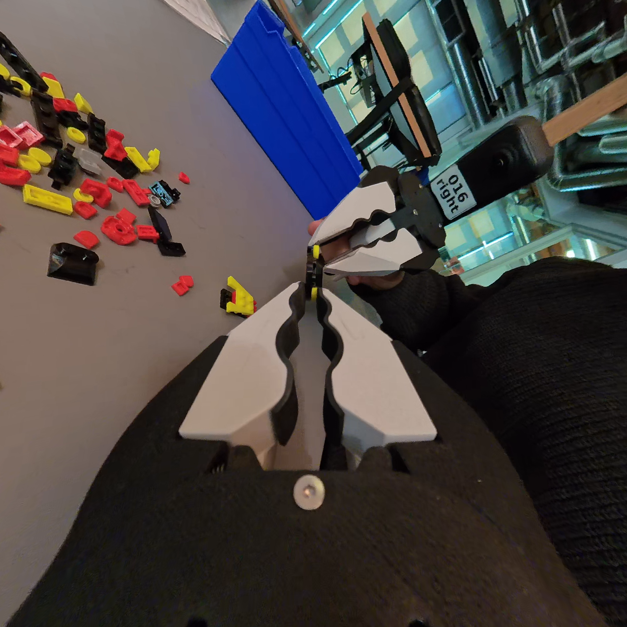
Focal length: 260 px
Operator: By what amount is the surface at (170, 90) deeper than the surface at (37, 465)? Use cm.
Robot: 17.0
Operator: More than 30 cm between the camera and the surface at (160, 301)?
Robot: No
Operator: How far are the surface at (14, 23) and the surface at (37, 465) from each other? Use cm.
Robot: 24.1
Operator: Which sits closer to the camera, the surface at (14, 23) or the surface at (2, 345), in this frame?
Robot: surface at (2, 345)
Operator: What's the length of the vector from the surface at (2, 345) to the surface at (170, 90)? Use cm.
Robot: 28.6
